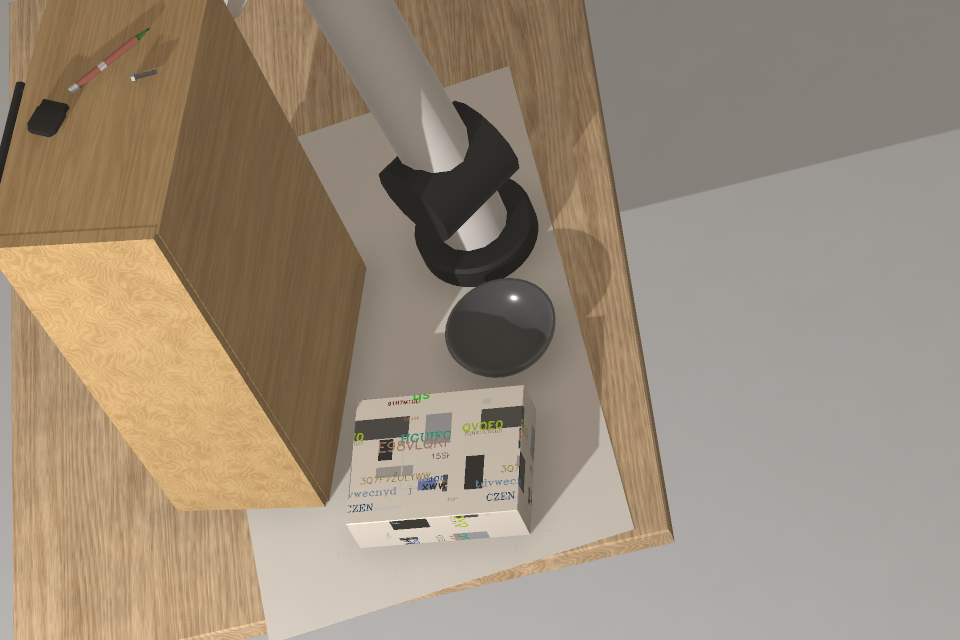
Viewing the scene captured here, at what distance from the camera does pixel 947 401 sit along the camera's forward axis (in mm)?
3673

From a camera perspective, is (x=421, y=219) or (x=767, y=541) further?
(x=767, y=541)

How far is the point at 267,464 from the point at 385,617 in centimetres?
81.0

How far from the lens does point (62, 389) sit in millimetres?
3213

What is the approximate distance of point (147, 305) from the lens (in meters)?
2.703

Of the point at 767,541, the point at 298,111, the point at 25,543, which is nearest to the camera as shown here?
the point at 25,543

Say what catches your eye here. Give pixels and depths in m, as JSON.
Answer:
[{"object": "pen", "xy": [106, 62], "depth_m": 2.729}, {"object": "box", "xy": [442, 467], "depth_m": 2.949}]

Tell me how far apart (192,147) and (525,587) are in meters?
1.180

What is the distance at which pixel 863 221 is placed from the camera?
386.4 cm

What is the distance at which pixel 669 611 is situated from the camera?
3613mm

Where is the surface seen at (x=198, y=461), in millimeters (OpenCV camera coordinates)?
(-305, 153, 2970)

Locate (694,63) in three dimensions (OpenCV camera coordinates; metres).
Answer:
(0.320, -0.383, 4.096)

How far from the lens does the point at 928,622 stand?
3.507 meters

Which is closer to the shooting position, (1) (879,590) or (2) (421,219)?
(2) (421,219)

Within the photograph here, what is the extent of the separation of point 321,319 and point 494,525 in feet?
1.018

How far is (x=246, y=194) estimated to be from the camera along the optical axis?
282.9cm

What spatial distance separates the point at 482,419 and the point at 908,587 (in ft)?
2.720

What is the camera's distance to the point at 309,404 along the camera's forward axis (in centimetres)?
298.3
